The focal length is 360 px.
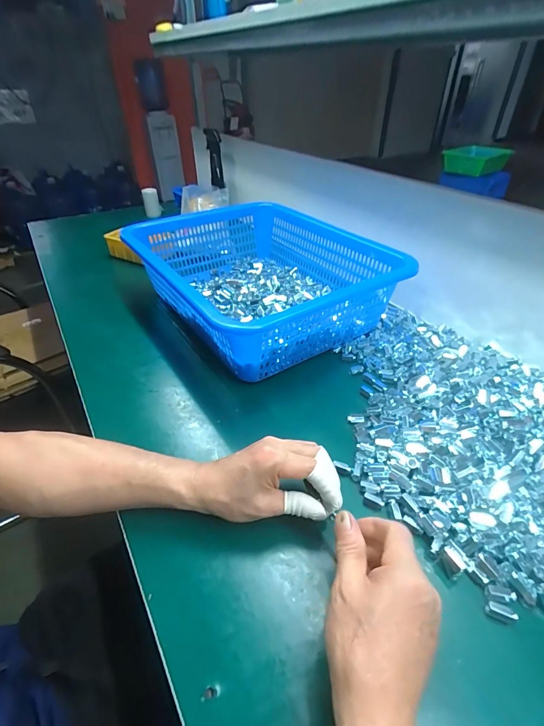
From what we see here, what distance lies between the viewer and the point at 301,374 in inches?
21.62

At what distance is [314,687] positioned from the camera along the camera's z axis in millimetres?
271

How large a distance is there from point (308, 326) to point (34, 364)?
834 mm

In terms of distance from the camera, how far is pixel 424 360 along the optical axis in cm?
54.7

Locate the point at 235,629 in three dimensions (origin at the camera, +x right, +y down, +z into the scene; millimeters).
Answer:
(-30, 220, 297)

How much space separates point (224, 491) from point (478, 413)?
31.8 centimetres

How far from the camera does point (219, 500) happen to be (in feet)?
1.092

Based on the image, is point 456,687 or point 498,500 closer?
point 456,687

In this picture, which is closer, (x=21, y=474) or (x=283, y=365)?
(x=21, y=474)

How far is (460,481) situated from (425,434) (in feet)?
0.217

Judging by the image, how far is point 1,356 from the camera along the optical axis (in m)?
0.872

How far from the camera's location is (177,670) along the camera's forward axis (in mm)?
276

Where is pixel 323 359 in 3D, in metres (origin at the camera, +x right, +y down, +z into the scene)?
(0.083, -0.006, 0.582)

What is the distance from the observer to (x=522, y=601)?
308mm

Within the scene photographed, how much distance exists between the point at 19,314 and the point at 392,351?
125.1 cm

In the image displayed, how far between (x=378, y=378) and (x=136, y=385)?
1.193 ft

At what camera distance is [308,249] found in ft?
2.613

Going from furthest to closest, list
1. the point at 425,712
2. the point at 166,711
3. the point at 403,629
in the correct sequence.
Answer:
the point at 166,711 > the point at 425,712 > the point at 403,629

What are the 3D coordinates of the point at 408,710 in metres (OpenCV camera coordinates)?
(0.082, 0.209, 0.217)

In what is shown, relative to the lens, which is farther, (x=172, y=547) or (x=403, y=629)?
(x=172, y=547)

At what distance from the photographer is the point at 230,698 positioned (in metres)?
0.265

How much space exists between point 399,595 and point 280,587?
0.394ft

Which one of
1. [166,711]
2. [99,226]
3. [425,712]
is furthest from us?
[99,226]
